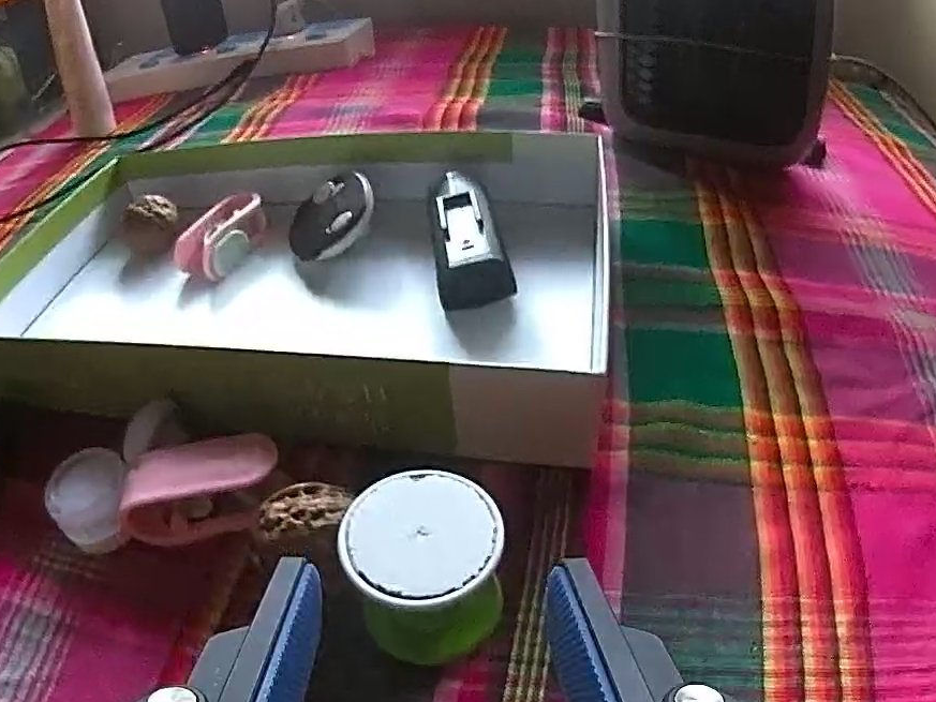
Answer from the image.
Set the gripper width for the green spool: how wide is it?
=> 3.1 cm
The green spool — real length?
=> 4.3 cm
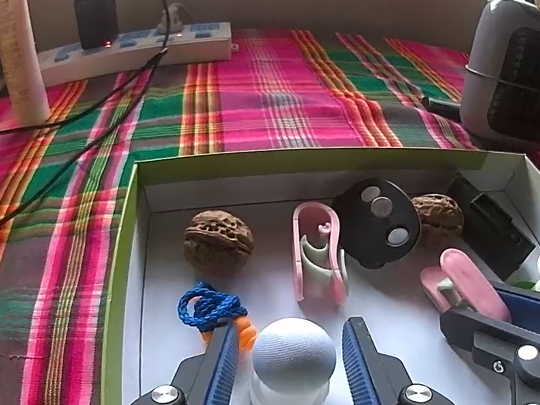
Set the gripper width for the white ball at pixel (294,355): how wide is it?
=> 2.5 cm
